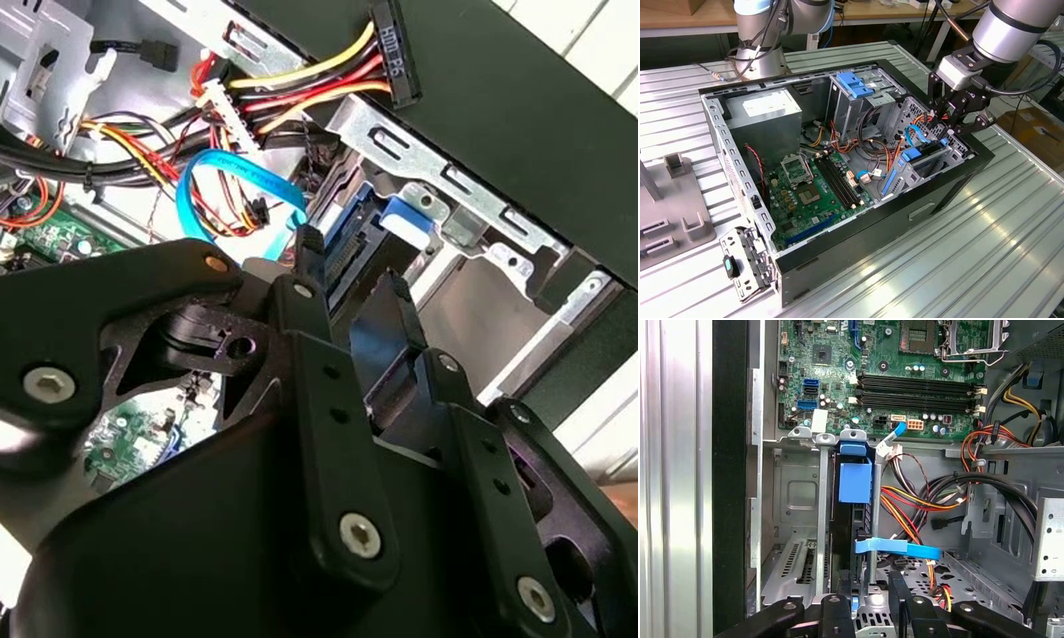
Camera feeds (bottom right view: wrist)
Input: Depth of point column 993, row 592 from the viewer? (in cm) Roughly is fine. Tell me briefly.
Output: Point column 993, row 592 is at a depth of 23 cm.
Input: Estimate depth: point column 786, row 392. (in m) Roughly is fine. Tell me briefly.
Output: Looking through the camera, point column 786, row 392 is about 0.29 m away.
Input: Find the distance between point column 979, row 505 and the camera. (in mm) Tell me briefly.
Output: Seen from the camera, point column 979, row 505 lies at a depth of 283 mm.
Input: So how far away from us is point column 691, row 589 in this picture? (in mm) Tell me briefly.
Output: Point column 691, row 589 sits 326 mm from the camera.
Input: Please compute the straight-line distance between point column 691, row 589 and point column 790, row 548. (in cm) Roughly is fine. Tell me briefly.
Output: Measured in 3D, the distance from point column 691, row 589 to point column 790, row 548 is 15 cm.
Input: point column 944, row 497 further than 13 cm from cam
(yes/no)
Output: Yes
